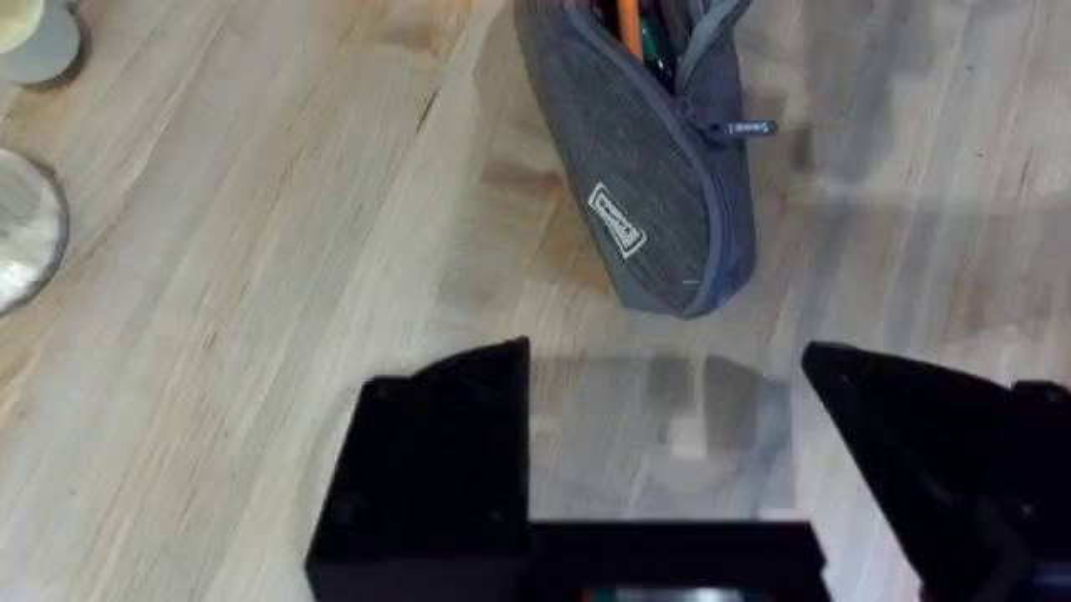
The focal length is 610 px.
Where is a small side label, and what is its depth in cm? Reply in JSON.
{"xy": [626, 233], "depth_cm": 30.3}
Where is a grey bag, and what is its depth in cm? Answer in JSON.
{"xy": [648, 142], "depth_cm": 26.9}
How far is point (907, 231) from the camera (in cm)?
34.3
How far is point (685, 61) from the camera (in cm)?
28.6
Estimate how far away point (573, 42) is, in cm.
27.5
